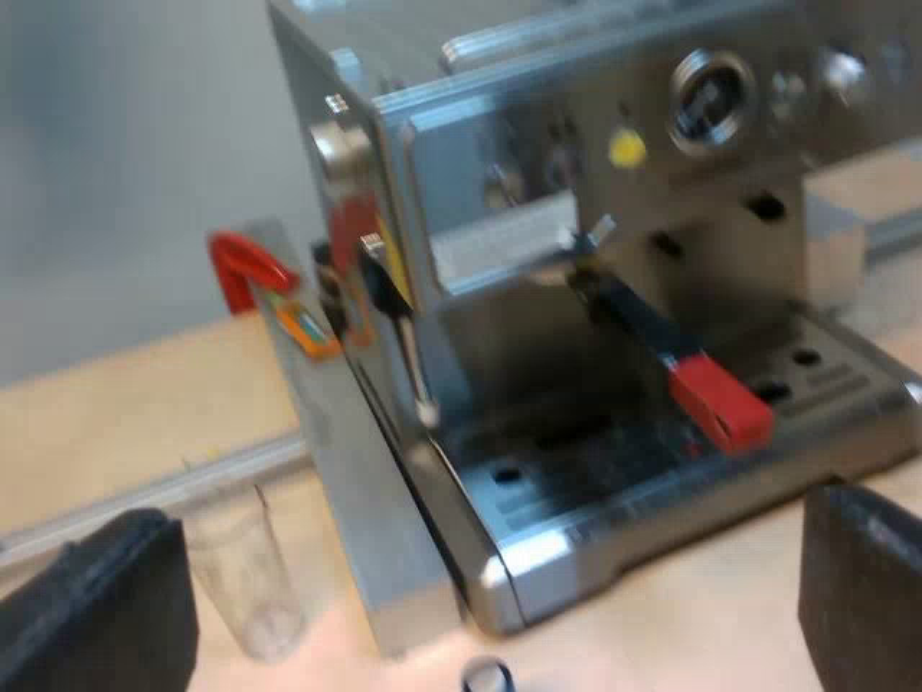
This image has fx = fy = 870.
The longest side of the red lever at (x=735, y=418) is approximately 52 millimeters.
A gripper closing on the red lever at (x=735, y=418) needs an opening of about 25 millimeters.
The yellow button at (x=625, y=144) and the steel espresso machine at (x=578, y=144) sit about 24 millimeters from each other.
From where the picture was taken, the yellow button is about 390 millimeters away.
